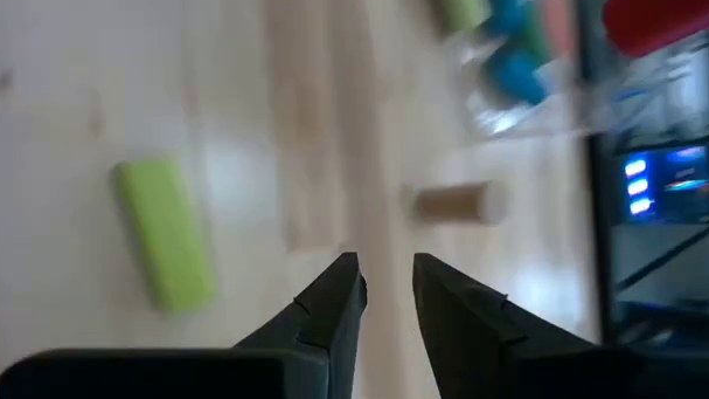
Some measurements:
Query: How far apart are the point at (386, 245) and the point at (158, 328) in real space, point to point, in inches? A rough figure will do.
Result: About 6 inches
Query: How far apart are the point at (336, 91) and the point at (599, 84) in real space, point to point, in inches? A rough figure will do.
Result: About 15 inches
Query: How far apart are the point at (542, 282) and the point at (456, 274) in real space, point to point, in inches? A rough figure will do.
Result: About 14 inches
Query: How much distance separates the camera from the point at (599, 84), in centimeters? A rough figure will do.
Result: About 45 centimeters
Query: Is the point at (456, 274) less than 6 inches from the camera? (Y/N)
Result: Y
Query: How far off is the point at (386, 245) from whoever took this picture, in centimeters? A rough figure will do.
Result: About 28 centimeters
